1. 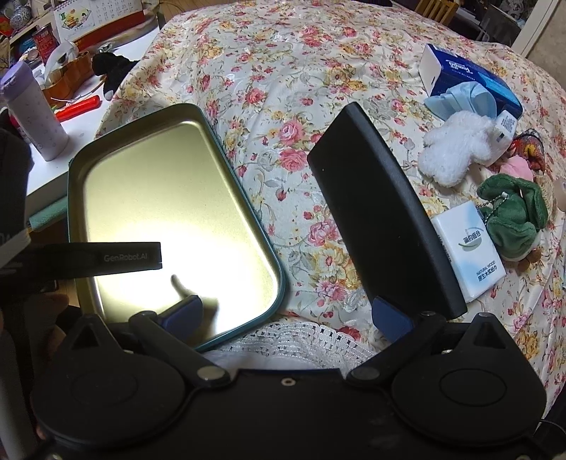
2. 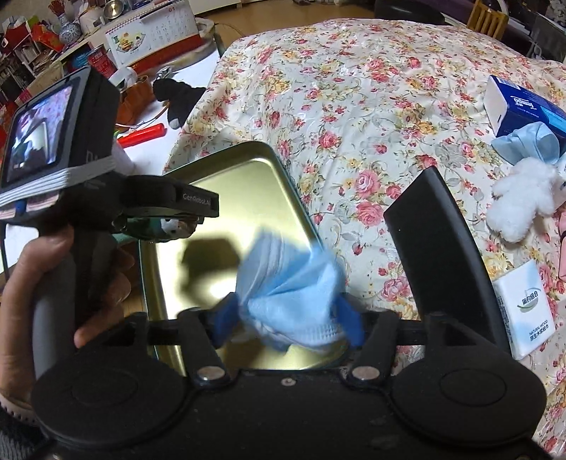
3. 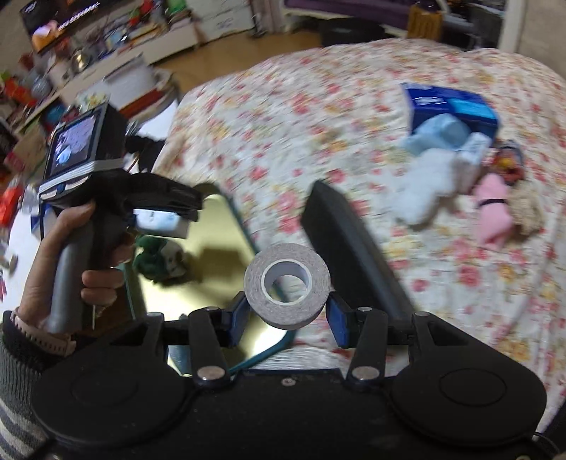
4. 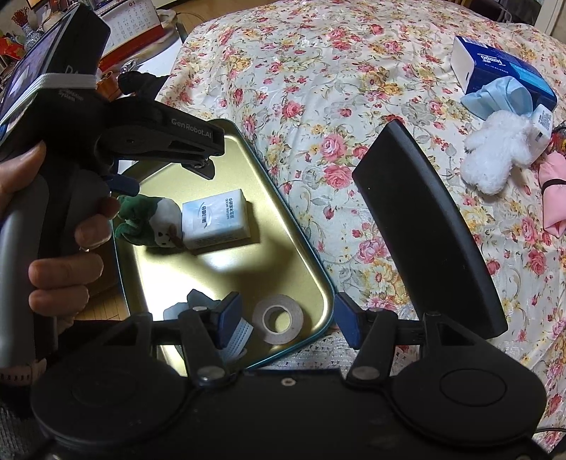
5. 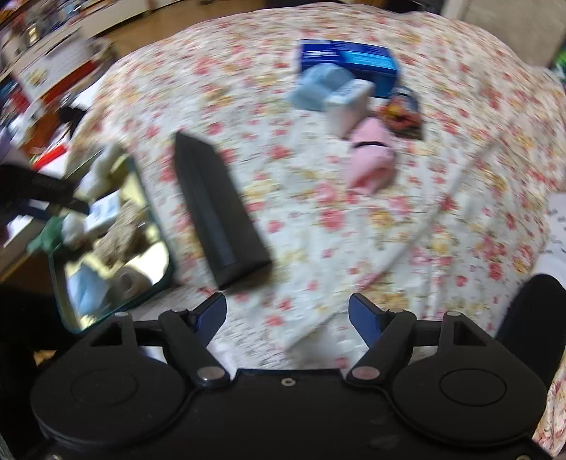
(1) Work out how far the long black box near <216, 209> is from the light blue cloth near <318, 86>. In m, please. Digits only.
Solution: 0.206
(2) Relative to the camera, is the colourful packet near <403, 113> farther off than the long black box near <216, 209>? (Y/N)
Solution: Y.
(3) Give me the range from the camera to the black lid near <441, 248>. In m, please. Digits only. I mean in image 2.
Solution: 0.162
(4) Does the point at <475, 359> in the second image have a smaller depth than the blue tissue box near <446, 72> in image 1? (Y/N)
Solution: Y.
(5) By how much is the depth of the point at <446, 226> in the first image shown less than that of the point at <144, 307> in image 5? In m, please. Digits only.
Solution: 0.106
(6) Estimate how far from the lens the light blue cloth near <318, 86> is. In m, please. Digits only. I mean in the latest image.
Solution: 0.293
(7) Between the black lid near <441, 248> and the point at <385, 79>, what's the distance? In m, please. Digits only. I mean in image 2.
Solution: 0.265
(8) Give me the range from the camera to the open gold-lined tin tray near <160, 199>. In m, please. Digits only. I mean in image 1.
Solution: 0.271
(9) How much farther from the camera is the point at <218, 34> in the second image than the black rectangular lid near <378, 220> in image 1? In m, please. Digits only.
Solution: 0.583
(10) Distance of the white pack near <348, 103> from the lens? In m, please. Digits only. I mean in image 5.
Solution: 0.264
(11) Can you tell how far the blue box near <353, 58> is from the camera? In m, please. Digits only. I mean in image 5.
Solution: 0.308
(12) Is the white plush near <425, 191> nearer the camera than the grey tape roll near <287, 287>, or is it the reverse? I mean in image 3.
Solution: white plush
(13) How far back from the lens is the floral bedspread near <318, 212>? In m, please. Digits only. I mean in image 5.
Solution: 0.267
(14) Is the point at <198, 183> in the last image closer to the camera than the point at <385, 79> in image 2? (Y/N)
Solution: Y.
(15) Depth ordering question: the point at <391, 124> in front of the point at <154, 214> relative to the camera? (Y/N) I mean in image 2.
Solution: N.
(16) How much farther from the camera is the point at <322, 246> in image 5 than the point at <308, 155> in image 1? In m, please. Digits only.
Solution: 0.037
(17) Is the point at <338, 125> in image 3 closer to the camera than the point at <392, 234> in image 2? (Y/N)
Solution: N.
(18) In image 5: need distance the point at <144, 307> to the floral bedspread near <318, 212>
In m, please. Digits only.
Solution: 0.236
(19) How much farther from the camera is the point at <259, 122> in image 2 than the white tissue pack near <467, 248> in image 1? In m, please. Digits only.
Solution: 0.212
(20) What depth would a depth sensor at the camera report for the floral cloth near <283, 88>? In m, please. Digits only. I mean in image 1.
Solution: 0.260
